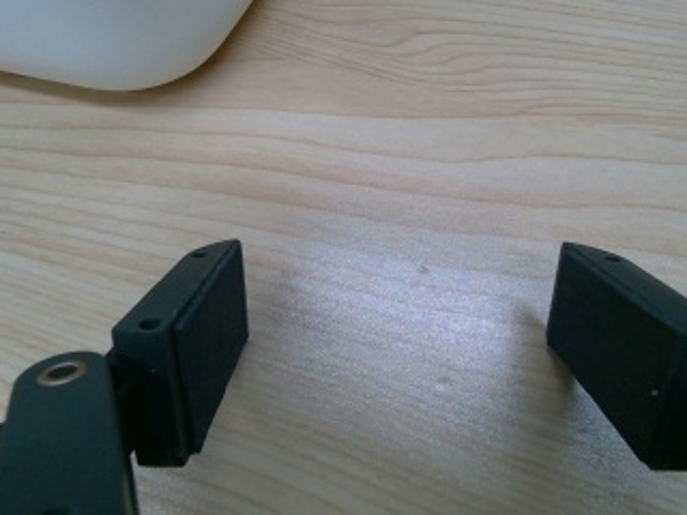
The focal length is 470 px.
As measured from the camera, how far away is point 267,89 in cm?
14.9

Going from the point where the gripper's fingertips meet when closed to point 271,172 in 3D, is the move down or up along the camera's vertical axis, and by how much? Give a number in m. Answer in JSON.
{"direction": "up", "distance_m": 0.030}

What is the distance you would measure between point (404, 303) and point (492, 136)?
6.0 cm

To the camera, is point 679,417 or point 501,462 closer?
point 679,417

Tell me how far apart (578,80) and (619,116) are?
0.018 metres

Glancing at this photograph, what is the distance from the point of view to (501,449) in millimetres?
101

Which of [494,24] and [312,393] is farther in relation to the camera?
[494,24]

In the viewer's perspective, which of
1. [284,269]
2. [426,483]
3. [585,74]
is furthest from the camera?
[585,74]

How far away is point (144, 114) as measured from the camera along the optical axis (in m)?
0.145

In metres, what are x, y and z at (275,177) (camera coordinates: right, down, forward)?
(-0.019, -0.023, 0.132)

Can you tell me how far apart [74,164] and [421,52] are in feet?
0.370

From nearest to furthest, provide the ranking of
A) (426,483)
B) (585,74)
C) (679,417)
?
(679,417) → (426,483) → (585,74)

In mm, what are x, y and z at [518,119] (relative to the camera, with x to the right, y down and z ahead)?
(53, -42, 140)

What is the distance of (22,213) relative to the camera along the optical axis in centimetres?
12.7

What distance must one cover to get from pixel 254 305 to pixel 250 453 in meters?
0.034

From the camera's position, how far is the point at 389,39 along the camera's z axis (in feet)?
0.518

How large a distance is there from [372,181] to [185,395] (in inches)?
3.21

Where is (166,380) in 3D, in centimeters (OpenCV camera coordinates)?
(-2.4, 1.7, 6.5)

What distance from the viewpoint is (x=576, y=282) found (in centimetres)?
8.3

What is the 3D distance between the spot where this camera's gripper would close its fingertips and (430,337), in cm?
1.5

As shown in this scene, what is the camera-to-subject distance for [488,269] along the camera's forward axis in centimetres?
11.8

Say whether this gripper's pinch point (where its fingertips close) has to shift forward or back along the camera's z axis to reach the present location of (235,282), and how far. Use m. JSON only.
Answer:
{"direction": "back", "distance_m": 0.022}

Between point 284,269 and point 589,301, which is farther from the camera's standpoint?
point 284,269

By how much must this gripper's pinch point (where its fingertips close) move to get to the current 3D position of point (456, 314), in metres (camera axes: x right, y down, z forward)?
(0.015, 0.008, 0.003)

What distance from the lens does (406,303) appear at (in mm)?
116

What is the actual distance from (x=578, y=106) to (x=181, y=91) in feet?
0.410

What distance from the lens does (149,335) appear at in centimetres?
6.3
